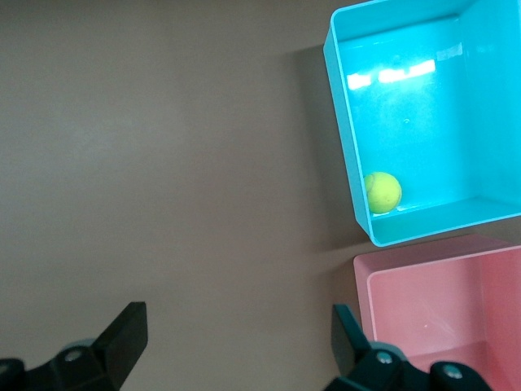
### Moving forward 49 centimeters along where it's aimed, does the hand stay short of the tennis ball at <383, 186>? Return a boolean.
false

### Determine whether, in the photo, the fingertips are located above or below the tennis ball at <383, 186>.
below

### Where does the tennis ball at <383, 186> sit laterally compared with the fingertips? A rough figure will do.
8 inches right

